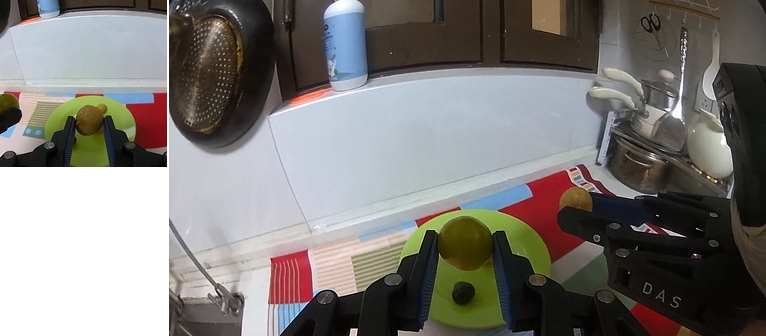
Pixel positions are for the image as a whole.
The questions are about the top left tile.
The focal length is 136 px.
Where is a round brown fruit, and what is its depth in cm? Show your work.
Position in the image: (89, 122)
Edges: (89, 105), (89, 135)
Size in pixels = 135 - 105 = 30 px
True size ≈ 2.6 cm
Distance = focal length × true size / size in pixels = 136 × 2.6 / 30 = 11.8 cm
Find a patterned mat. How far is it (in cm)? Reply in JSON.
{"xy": [163, 119], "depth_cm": 32.3}
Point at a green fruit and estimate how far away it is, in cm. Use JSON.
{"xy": [6, 102], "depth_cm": 12.5}
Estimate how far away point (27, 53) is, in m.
0.38
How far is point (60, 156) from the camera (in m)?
0.07
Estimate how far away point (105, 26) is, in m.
0.31
